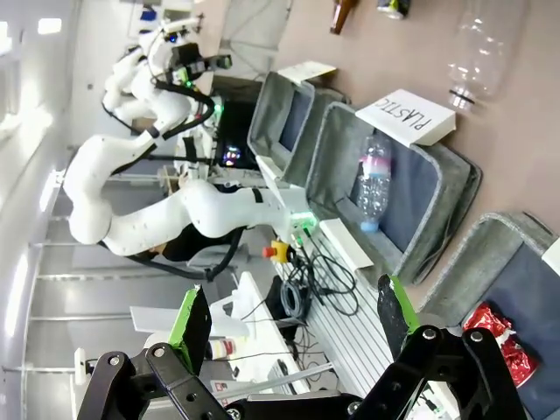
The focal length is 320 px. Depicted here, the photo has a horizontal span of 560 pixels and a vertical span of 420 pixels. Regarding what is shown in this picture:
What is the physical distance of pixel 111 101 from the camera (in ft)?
5.117

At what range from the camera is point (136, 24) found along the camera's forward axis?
422.7 centimetres

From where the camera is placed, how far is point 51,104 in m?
3.522

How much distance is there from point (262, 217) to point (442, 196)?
25.20 inches

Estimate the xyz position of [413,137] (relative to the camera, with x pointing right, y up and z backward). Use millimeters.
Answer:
(177, 103, -391)

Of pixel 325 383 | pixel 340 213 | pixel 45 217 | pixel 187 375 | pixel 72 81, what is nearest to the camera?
pixel 187 375

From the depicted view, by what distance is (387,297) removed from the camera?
132 millimetres

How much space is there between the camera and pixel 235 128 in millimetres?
1910

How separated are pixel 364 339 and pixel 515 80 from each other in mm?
730

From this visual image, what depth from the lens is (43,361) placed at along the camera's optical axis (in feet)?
7.273

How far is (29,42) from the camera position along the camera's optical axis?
7.740ft

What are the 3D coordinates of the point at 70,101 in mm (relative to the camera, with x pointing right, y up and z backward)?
(-3641, 1987, -4447)

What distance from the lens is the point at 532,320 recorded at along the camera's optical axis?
304 millimetres

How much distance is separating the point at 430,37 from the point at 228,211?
0.661 m

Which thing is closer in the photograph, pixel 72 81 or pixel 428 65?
pixel 428 65

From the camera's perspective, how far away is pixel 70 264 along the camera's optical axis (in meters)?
3.225

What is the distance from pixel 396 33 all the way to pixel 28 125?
3969 millimetres

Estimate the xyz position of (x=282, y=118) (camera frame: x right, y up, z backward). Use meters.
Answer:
(0.006, 0.275, -0.878)

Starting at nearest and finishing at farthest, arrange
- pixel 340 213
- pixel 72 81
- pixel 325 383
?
pixel 340 213, pixel 325 383, pixel 72 81

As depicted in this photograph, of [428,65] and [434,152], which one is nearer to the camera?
[434,152]

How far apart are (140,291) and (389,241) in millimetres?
3458

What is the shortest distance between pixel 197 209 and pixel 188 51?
419 millimetres

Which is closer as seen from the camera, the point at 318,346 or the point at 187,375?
the point at 187,375
